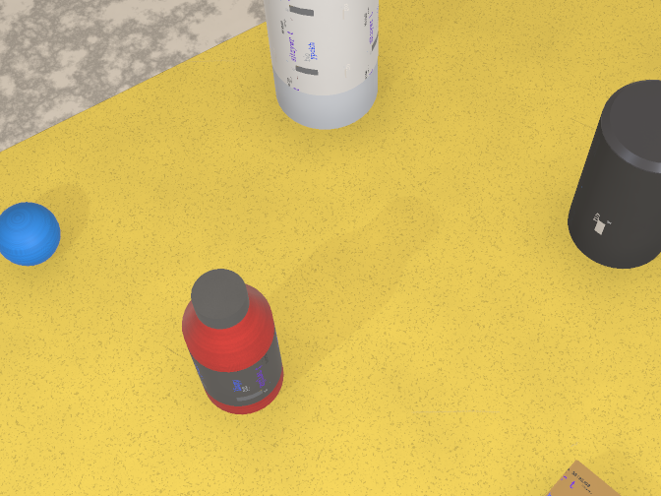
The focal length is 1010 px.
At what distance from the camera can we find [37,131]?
1.788 m

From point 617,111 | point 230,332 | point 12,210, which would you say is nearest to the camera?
point 230,332

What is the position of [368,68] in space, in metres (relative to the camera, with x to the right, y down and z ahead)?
(0.026, -0.124, 0.696)

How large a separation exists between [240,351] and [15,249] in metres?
0.193

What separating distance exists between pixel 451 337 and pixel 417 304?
0.032 m

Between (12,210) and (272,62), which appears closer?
(12,210)

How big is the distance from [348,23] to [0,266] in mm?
287

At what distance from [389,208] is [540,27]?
0.652 ft

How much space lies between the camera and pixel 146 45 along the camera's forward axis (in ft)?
6.151

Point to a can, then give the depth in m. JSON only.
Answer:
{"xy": [640, 171], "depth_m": 0.569}

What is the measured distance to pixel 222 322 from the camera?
1.756 ft

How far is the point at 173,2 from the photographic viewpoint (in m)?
1.924

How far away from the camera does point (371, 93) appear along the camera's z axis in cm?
72.5

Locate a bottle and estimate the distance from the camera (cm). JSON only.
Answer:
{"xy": [233, 342], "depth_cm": 55.0}

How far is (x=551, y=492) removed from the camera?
575 mm

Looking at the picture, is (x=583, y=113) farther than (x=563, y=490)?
Yes

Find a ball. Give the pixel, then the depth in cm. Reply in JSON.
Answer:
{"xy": [27, 233], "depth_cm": 65.2}

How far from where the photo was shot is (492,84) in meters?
0.746

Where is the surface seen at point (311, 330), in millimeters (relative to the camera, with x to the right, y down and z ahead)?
(-12, 53, 655)

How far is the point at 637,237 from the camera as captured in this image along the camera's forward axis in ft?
2.059
